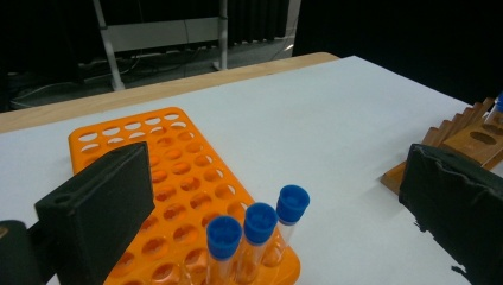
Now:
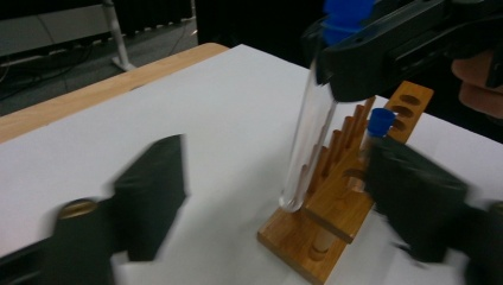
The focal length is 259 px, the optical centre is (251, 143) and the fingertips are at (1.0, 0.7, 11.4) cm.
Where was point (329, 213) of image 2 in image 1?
[462, 148]
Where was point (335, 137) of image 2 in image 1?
[457, 117]
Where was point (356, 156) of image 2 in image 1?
[480, 125]
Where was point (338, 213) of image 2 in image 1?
[469, 150]
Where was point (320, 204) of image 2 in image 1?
[455, 143]
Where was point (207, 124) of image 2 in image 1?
[331, 106]
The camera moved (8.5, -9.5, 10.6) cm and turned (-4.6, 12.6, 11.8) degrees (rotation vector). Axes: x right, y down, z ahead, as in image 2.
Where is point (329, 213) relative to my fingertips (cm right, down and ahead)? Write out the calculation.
In image 1: (462, 148)
Lens distortion: small
Corrected for the turn = (462, 148) rotated by (4.6, -12.6, -11.8) degrees = (377, 95)
Shift in y = 95 - 213 = -118 px
Pixels from centre = 95 - 143 = -48 px
Depth = (focal length * move down - pixels from centre * move ahead) / shift = (259 * (-9.5) - (-48) * 10.6) / (-118) = (-2460.5 - (-508.8)) / (-118) = -1951.7 / (-118) = 16.5 cm
Right of the camera = (x - centre x) * depth / focal length = (329 - 251) * 16.5 / 259 = 5.0 cm
Down from the camera = (y - centre y) * depth / focal length = (213 - 143) * 16.5 / 259 = 4.5 cm
From the fingertips = (right, down, depth) - fingertips = (5.0, 4.5, 16.5) - (1.0, 0.7, 11.4) = (4.0, 3.8, 5.1) cm
Between the fingers? no
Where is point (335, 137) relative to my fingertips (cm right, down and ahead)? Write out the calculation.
In image 1: (457, 117)
Lens distortion: small
Corrected for the turn = (457, 117) rotated by (4.6, -12.6, -11.8) degrees = (369, 69)
Shift in y = 69 - 137 = -68 px
Pixels from centre = 69 - 143 = -74 px
Depth = (focal length * move down - pixels from centre * move ahead) / shift = (259 * (-9.5) - (-74) * 10.6) / (-68) = (-2460.5 - (-784.4)) / (-68) = -1676.1 / (-68) = 24.6 cm
Right of the camera = (x - centre x) * depth / focal length = (335 - 251) * 24.6 / 259 = 8.0 cm
Down from the camera = (y - centre y) * depth / focal length = (137 - 143) * 24.6 / 259 = -0.6 cm
From the fingertips = (right, down, depth) - fingertips = (8.0, -0.6, 24.6) - (1.0, 0.7, 11.4) = (7.0, -1.3, 13.2) cm
Between the fingers? no
